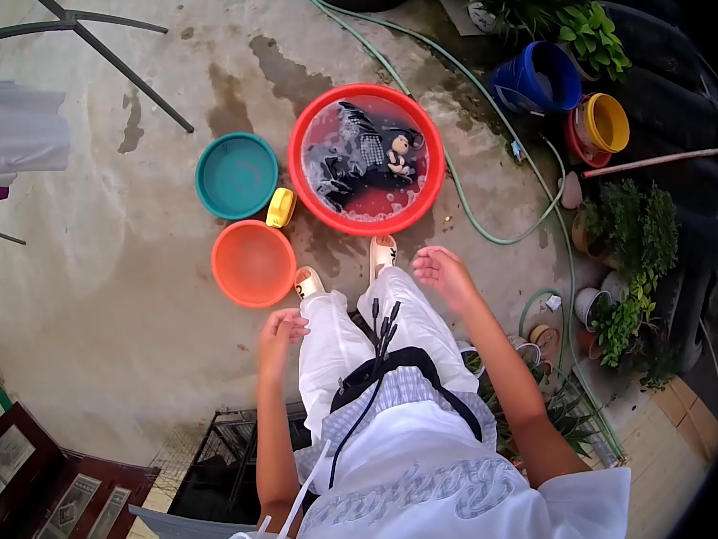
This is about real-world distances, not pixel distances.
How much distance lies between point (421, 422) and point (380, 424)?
6.3 centimetres

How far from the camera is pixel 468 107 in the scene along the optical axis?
3.791ft

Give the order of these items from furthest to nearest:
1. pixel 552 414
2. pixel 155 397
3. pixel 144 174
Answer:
pixel 155 397 → pixel 144 174 → pixel 552 414

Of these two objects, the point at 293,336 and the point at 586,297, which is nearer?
the point at 293,336

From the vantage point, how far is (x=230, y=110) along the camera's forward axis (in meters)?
1.091

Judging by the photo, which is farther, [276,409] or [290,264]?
[290,264]

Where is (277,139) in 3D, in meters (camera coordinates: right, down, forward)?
(-0.354, -0.585, 1.192)

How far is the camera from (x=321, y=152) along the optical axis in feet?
3.434

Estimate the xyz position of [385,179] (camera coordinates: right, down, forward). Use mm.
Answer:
(110, -344, 1095)

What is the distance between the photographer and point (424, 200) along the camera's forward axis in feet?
3.520

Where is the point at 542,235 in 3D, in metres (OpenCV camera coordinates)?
(0.948, -0.162, 1.277)

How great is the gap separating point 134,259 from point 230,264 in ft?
2.041

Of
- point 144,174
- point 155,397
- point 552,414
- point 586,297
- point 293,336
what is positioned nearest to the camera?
point 293,336

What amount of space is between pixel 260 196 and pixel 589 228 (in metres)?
1.466

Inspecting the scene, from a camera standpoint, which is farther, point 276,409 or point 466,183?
point 466,183

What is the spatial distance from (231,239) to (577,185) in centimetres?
170.9

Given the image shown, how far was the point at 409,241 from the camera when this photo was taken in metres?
1.235

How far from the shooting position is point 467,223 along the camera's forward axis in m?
1.261

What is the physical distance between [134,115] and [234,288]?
3.539 ft

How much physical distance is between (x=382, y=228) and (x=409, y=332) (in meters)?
0.564

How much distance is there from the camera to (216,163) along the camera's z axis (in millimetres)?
1168

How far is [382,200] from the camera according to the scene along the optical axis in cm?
112.0

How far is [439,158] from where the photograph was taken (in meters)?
1.030
